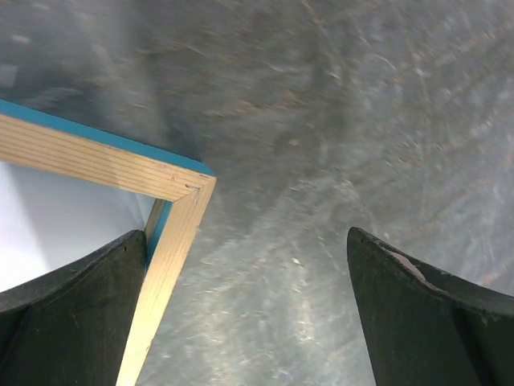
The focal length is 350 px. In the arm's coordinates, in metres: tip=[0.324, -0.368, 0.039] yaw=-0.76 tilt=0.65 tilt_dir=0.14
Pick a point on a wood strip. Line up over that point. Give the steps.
Wood strip: pixel (188, 208)
Spot straight below the gripper: (221, 212)
Error right in the picture ≈ -0.020 m
Error up in the picture ≈ 0.013 m
Picture right, in the arm's axes = (cos(yaw), sin(yaw)) = (cos(-0.76), sin(-0.76)) = (0.725, -0.689)
Picture up, in the arm's axes = (-sin(yaw), cos(yaw)) = (0.689, 0.725)
Move = error right * picture right + error up * picture up = -0.020 * (0.725, -0.689) + 0.013 * (0.689, 0.725) = (-0.006, 0.023) m
Goal = tip + move = (0.324, -0.368) + (-0.006, 0.023) = (0.318, -0.345) m
Distance to move = sqrt((-0.006)^2 + 0.023^2) = 0.024 m
Already lined up (within 0.02 m)? 0.024 >= 0.02, so no
